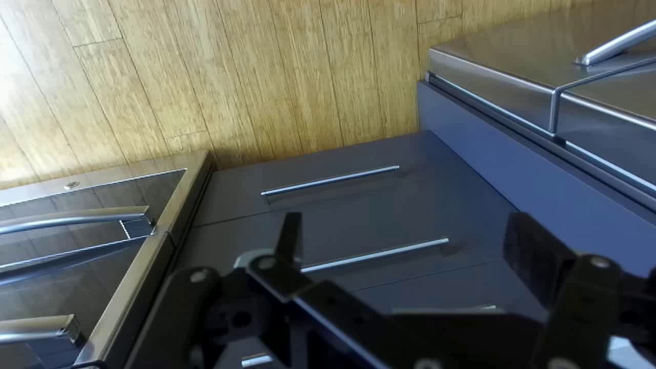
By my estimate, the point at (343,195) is 87.2 cm from the camera.
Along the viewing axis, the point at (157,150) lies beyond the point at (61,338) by 65.7 cm.
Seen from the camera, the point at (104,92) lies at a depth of 108.4 cm.
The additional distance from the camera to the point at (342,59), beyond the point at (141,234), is 33.0 cm.
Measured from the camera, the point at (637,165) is 48.1 cm away.
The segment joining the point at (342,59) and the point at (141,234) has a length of 72.5 cm.
